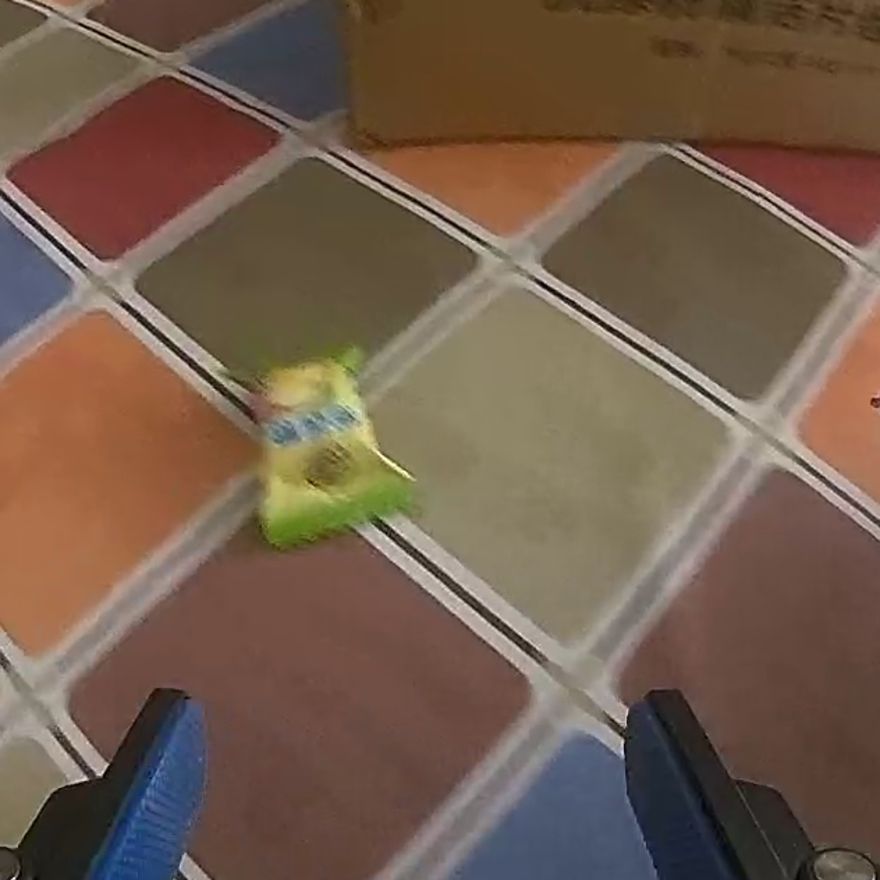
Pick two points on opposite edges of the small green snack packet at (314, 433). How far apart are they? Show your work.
Physical size ~ 3.5 cm
Endpoints: (293, 365), (344, 530)
Apparent size = sqrt((344 - 293)**2 + (530 - 365)**2) = 173 px
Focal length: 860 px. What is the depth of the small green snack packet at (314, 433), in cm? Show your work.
Distance = focal length * physical size / apparent size = 860 * 3.5 / 173 = 17.4 cm
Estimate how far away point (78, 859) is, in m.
0.079
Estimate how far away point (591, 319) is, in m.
0.199
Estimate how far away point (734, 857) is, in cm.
7.8
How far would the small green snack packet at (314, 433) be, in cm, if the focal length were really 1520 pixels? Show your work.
Distance = focal length * physical size / apparent size = 1520 * 3.5 / 173 = 30.8 cm
